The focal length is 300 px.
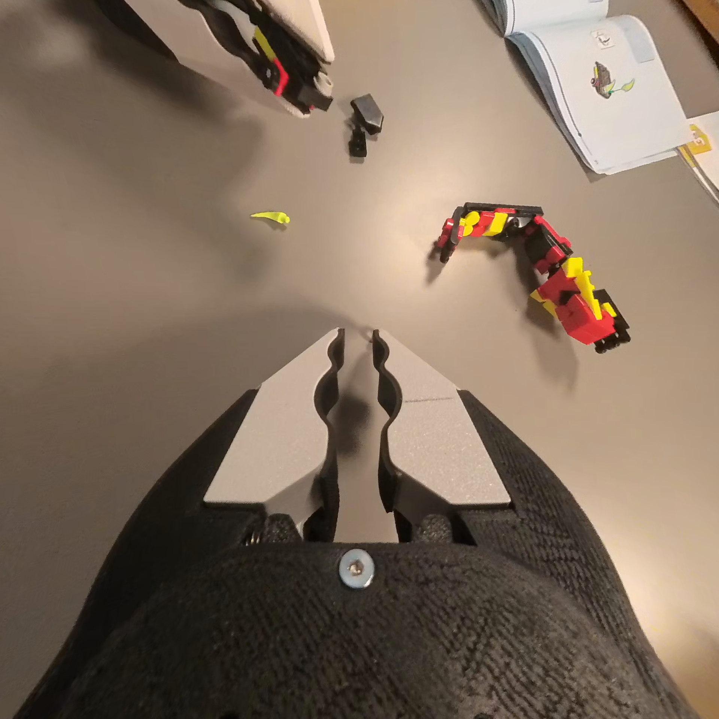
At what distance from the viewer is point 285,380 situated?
100 millimetres

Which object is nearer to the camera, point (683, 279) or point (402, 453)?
point (402, 453)

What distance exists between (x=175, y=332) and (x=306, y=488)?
121 millimetres

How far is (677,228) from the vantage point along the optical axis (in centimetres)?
21.2

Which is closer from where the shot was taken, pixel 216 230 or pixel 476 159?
pixel 216 230

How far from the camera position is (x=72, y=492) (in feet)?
0.421

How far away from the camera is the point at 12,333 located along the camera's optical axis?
0.454 ft

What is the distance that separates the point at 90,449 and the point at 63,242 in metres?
0.104

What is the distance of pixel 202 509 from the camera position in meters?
0.063

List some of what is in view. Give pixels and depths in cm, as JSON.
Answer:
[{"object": "grey table", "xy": [117, 350], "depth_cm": 14.4}, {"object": "open instruction booklet", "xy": [607, 97], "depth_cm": 22.0}]

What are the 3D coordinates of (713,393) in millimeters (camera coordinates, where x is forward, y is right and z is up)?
(185, 217, -21)

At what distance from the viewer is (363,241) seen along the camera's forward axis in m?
0.175

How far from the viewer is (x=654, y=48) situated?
0.757 feet

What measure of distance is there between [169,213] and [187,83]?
0.090 m

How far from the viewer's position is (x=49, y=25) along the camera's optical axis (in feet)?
0.581

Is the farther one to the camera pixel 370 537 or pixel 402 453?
pixel 370 537

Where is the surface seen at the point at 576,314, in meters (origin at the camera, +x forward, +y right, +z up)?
(0.157, 0.113, 0.024)

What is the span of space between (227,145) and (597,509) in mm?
288
